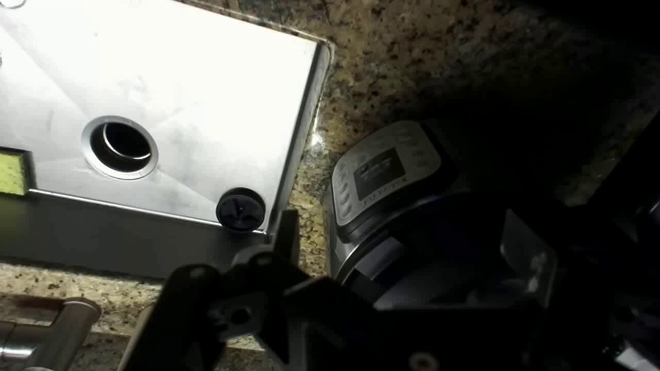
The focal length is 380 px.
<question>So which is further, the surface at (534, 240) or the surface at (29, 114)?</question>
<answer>The surface at (29, 114)</answer>
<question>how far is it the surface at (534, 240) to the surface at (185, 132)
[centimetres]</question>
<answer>Roughly 56 cm</answer>
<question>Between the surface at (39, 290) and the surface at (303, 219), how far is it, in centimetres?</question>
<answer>Roughly 39 cm</answer>
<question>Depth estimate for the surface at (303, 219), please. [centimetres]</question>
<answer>Roughly 50 cm</answer>
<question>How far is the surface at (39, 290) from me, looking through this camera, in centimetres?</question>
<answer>Roughly 53 cm</answer>
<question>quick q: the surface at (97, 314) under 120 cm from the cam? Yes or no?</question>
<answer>Yes</answer>
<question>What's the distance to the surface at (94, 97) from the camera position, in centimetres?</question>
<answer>Roughly 56 cm</answer>
